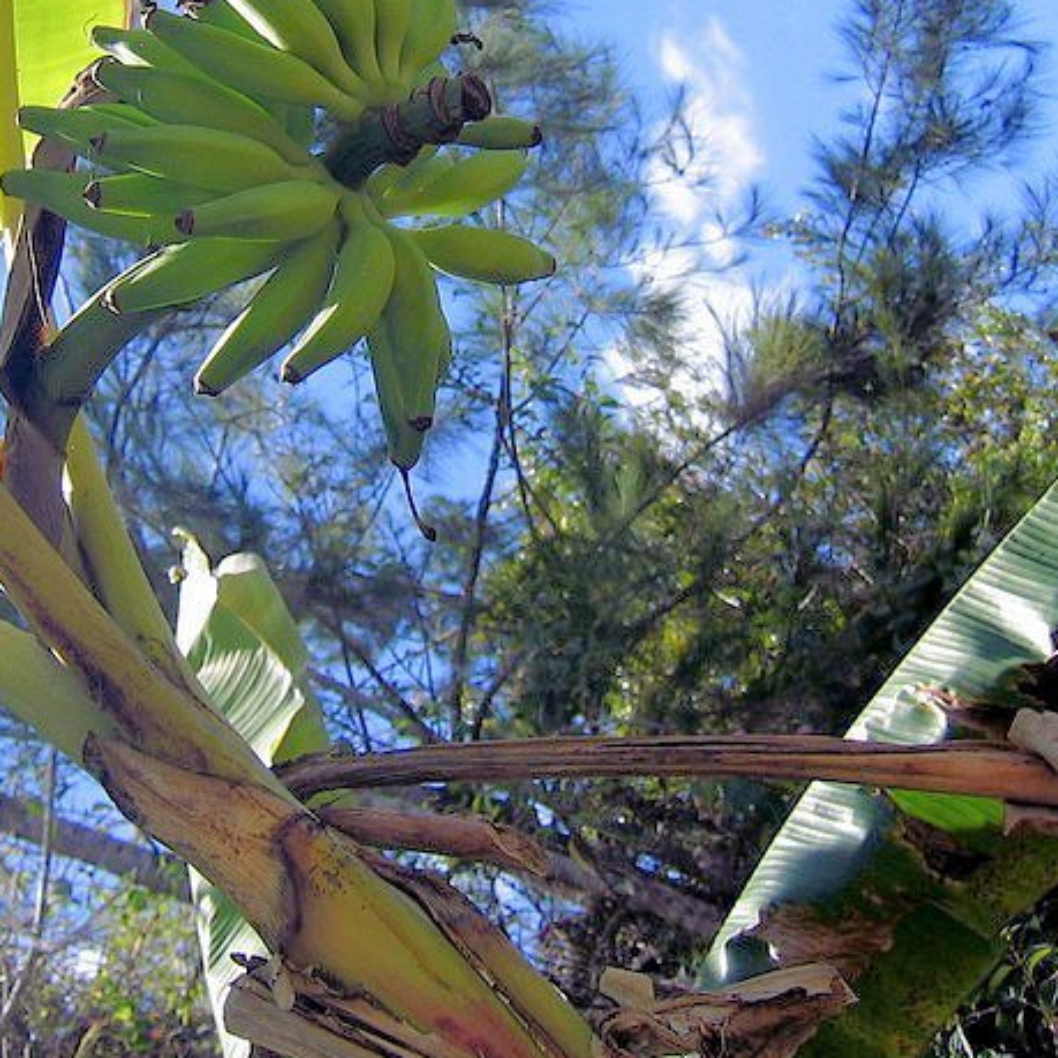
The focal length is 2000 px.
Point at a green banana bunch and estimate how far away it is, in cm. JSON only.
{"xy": [298, 162], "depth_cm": 130.6}
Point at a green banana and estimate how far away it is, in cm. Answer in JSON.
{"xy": [190, 155], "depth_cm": 122.2}
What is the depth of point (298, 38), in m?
1.300
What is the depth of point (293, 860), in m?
1.224
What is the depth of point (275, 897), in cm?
122.2
